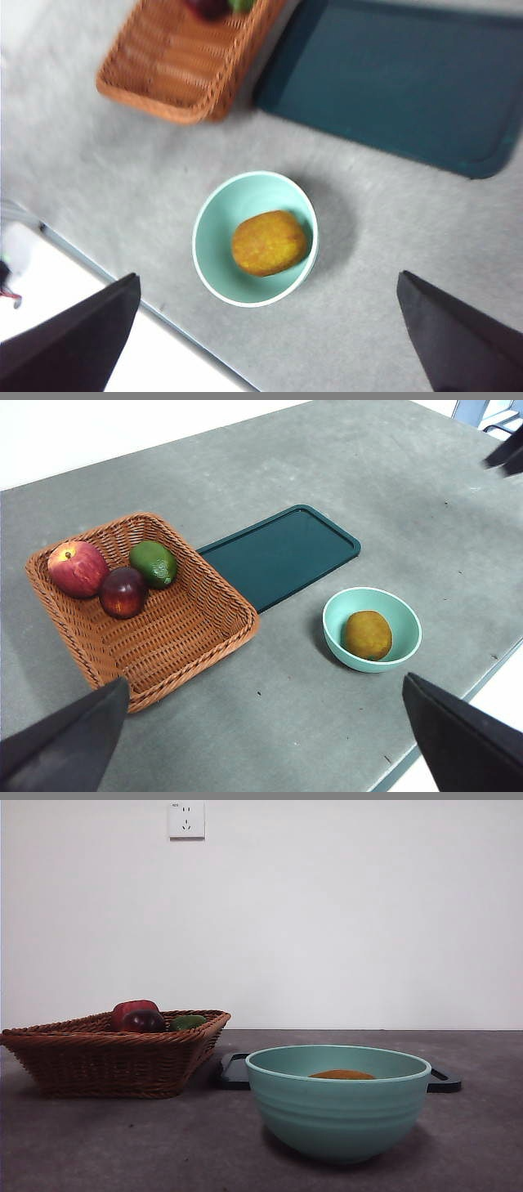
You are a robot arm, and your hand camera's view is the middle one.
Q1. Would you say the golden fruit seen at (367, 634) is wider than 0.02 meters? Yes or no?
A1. yes

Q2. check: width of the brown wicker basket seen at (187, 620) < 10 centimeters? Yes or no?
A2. no

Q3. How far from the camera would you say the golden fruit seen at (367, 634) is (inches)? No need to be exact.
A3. Estimated at 18 inches.

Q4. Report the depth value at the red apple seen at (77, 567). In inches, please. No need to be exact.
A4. I'd say 19 inches.

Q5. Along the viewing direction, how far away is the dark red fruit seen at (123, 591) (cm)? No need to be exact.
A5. Looks like 47 centimeters.

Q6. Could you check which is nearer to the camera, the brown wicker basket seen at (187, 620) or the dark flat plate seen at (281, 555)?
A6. That would be the brown wicker basket.

